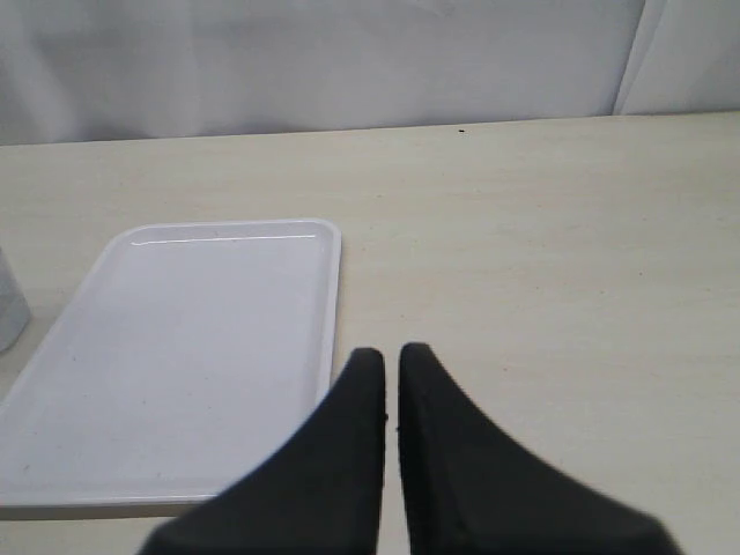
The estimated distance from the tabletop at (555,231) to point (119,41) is 50.8 centimeters.
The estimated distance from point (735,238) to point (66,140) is 73.0 centimeters.
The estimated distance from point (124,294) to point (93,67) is 34.5 centimeters.
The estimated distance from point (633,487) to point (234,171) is 47.6 centimeters.
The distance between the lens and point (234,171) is 61.7 centimeters.
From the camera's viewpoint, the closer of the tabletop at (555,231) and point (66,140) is the tabletop at (555,231).
